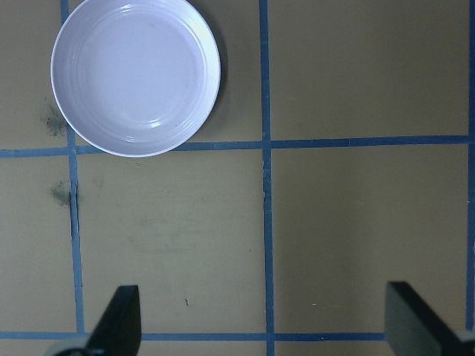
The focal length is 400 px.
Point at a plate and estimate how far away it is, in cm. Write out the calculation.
Location: (135, 62)
Endpoints: (51, 70), (220, 70)
Span in pixels = 220 − 51 = 169 px
Actual span ≈ 19.7 cm
Distance = focal length × actual span ÷ span in pixels = 400 × 19.7 ÷ 169 = 46.6 cm
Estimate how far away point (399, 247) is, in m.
0.481
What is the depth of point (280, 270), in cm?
49.1
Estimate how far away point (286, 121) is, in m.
0.481
